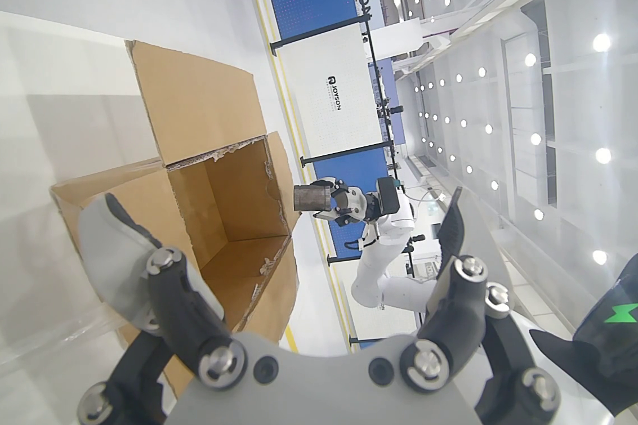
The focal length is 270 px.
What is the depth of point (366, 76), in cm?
297.2
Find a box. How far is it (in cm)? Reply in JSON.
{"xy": [217, 193], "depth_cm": 59.6}
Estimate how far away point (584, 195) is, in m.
4.122
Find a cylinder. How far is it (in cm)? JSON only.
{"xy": [309, 197], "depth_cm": 51.1}
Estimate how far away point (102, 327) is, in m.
0.315
